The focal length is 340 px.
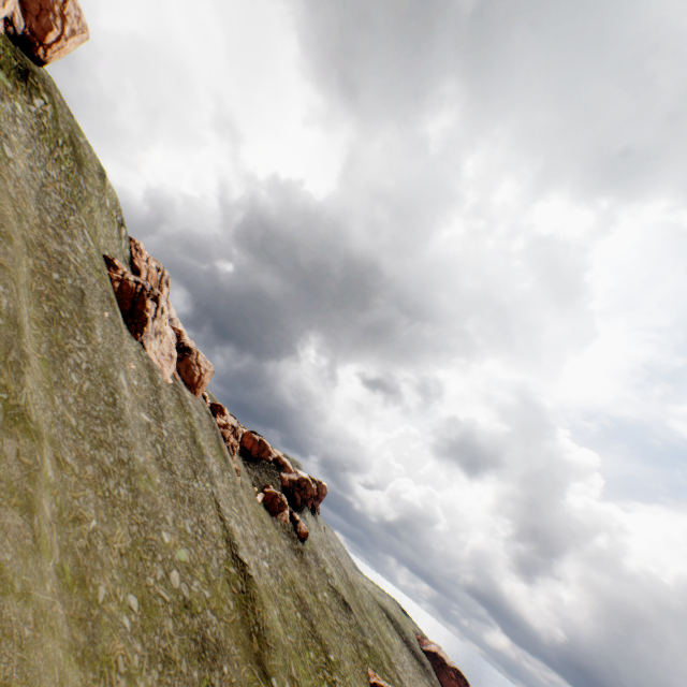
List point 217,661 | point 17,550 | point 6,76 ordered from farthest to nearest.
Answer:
point 6,76 → point 217,661 → point 17,550

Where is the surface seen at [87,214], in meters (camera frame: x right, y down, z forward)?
(-32.72, -16.53, 43.91)

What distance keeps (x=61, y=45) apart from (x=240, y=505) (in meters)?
64.1

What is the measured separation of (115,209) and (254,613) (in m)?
62.2

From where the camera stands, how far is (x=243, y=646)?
30.3 m

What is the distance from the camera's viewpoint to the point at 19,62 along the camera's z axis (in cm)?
3666

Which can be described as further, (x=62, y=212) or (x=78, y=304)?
(x=62, y=212)

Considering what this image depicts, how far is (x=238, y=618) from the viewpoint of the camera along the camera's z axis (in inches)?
1268

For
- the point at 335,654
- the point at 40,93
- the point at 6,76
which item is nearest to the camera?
the point at 6,76

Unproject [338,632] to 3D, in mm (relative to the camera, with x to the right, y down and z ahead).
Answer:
(-789, 47268, 56125)

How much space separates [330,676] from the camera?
55250 mm

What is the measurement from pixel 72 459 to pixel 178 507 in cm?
1441

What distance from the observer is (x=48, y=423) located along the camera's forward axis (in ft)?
66.9

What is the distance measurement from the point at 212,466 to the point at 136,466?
17923mm

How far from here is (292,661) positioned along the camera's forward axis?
36500mm

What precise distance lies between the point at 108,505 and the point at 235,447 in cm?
3759

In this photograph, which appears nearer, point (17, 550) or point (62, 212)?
point (17, 550)

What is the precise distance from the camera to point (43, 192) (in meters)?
34.9

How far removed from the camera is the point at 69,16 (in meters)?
41.5

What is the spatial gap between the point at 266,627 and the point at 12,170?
48.0 m

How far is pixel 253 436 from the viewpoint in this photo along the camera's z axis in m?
78.6

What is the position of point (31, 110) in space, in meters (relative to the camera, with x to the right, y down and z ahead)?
(-33.25, -24.89, 36.62)

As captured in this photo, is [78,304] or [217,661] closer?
[217,661]
